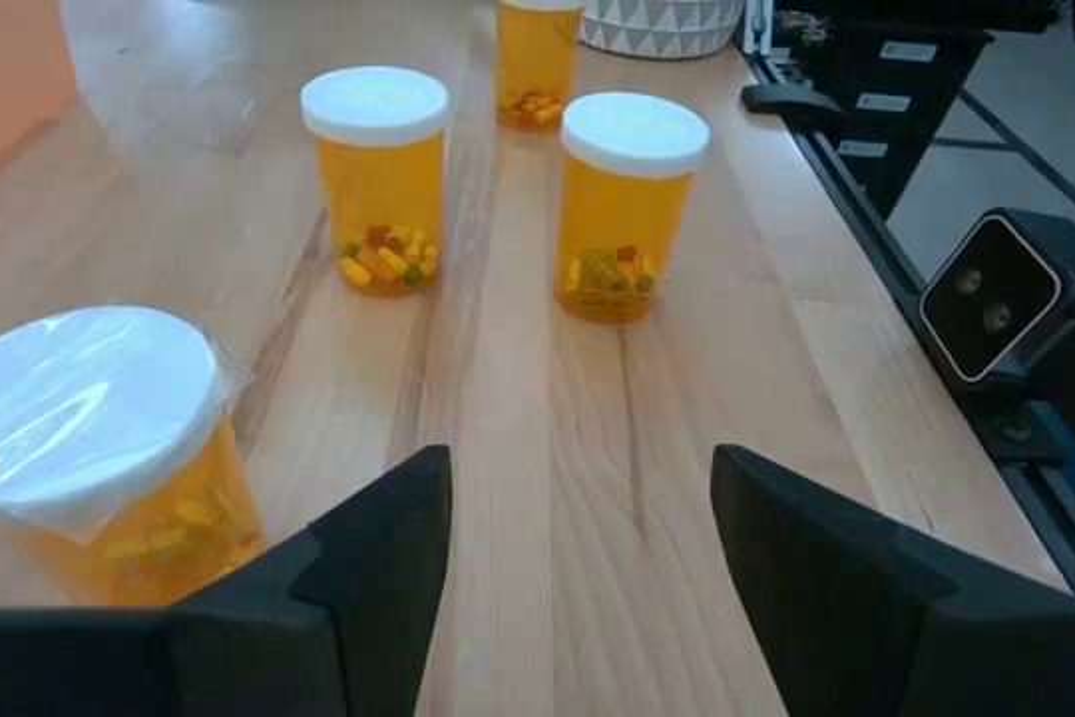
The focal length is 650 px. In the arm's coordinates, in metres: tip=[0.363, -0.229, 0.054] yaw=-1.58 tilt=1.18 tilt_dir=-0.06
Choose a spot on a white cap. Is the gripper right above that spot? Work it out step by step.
White cap: pixel (630, 130)
Where the gripper would land: (543, 629)
Error right in the image: about 0.020 m
Error up in the image: about 0.121 m
Image right, in the arm's axes = (cos(yaw), sin(yaw)) = (cos(-1.58), sin(-1.58)) = (-0.009, -1.000)
Image up, in the arm's axes = (-sin(yaw), cos(yaw)) = (1.000, -0.009)
Move = error right * image right + error up * image up = 0.020 * (-0.009, -1.000) + 0.121 * (1.000, -0.009) = (0.121, -0.021) m
New position = tip + move = (0.363, -0.229) + (0.121, -0.021) = (0.484, -0.250) m
Distance to move = sqrt(0.121^2 + (-0.021)^2) = 0.123 m
Lined up (within 0.02 m)? 0.123 >= 0.02, so no
